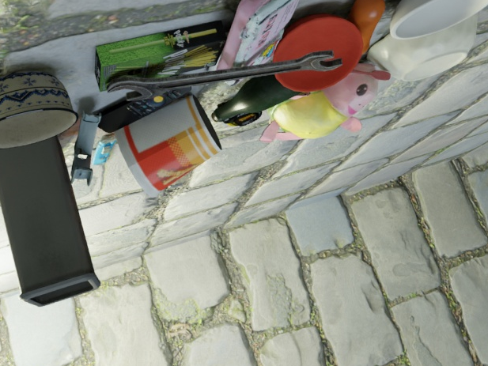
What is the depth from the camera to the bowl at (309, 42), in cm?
94.0
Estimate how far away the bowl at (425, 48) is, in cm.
117.0
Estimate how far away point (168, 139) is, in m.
1.014
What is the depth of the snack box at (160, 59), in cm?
85.6
